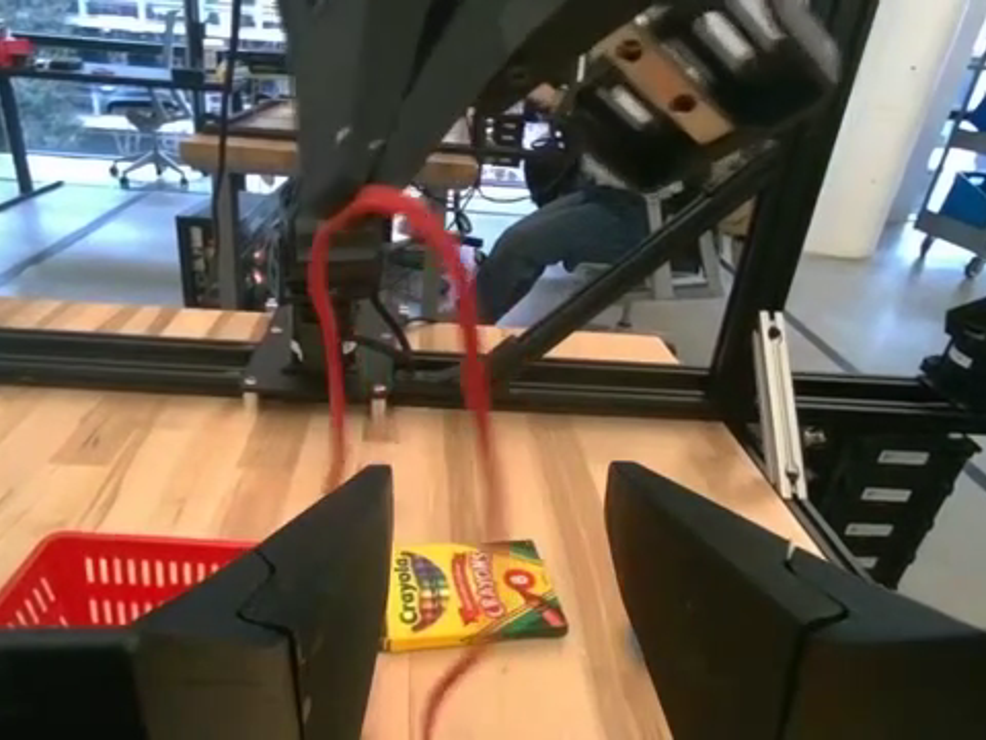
* **sideways alignment to the red basket near (95, 578):** left 18.9 cm
* **the red basket near (95, 578) along-axis offset from fingertips:** 18.2 cm
